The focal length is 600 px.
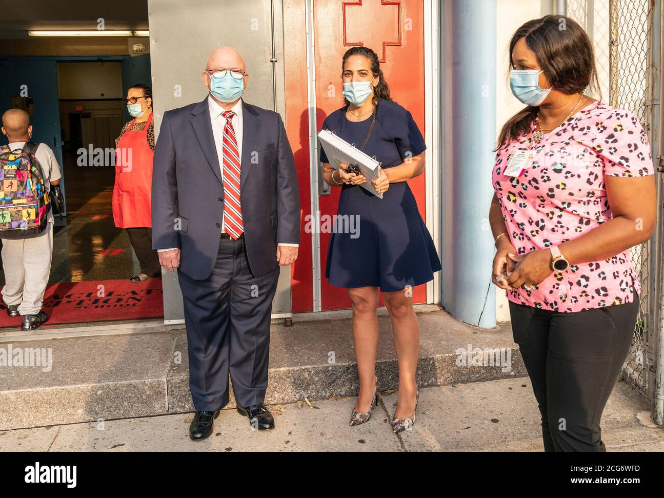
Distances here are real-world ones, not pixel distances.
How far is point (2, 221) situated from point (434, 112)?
3.26 meters

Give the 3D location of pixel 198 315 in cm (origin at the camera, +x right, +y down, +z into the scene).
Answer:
(-71, 35, 321)

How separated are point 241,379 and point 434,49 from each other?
282 centimetres

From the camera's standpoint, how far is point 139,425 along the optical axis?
11.5ft

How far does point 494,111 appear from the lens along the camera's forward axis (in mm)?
4195

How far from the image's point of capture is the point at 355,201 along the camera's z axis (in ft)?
10.4

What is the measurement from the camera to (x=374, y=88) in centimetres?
318

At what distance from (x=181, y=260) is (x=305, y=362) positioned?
1.10m

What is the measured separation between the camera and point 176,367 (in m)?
3.76

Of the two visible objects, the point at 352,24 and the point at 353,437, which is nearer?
the point at 353,437

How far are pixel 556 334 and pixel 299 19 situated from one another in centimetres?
317

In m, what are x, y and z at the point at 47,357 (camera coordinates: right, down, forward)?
(-1.86, 0.71, 3.96)

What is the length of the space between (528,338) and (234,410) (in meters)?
2.12

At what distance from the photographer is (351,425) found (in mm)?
3428

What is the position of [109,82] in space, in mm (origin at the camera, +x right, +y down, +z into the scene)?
(-8980, -6718, 24410)

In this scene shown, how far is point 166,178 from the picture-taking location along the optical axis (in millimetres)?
3077

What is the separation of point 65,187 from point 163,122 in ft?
45.4

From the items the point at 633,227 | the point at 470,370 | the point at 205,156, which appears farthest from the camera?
the point at 470,370

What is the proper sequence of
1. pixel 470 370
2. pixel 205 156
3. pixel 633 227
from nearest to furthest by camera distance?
pixel 633 227, pixel 205 156, pixel 470 370

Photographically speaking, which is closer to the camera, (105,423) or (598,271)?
(598,271)

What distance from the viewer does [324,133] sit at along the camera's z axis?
9.56ft

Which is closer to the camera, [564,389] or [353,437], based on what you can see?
[564,389]

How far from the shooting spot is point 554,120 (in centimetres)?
202
